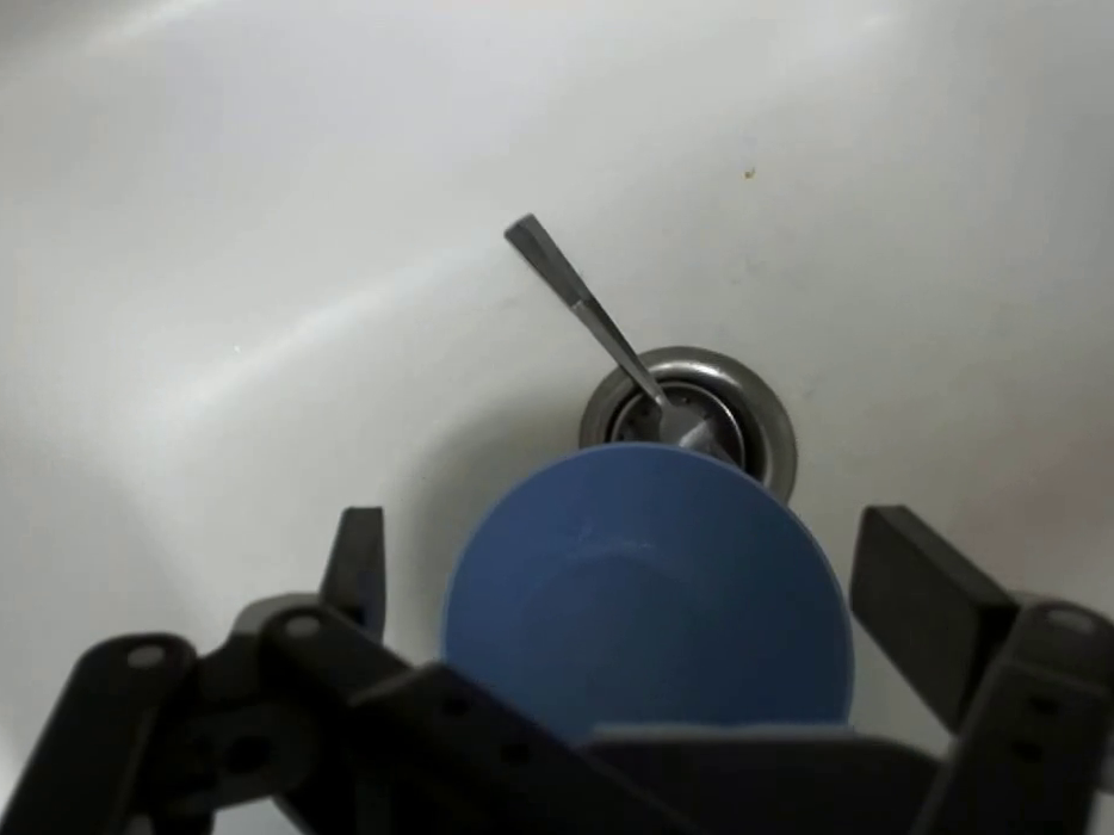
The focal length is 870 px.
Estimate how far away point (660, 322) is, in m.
0.469
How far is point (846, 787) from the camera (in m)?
0.088
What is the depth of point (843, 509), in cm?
44.5
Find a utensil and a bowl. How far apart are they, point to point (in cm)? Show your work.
Utensil: at (576, 291), depth ≈ 46.9 cm
Bowl: at (643, 585), depth ≈ 42.8 cm
Offset across the image ≈ 15.3 cm
Depth offset = 46.9 - 42.8 = 4.1 cm
Straight-line distance = √(offset across the image² + depth offset²) = √(15.3² + 4.1²) = 15.8 cm
